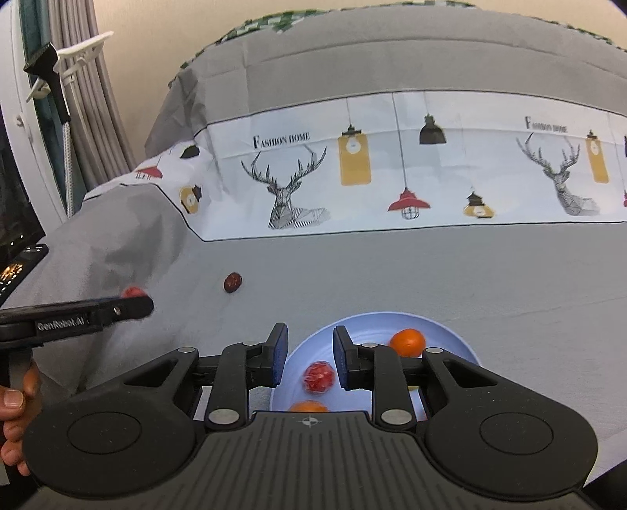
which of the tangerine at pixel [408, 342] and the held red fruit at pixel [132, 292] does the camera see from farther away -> The tangerine is deeper.
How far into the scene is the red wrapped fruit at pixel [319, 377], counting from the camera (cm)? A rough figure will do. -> Depth: 26 cm.
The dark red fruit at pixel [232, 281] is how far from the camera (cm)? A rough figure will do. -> About 43 cm.
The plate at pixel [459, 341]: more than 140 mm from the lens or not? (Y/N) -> Y
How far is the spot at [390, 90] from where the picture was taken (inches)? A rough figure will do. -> About 21 in from the camera.
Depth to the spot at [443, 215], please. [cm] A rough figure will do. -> The depth is 50 cm.
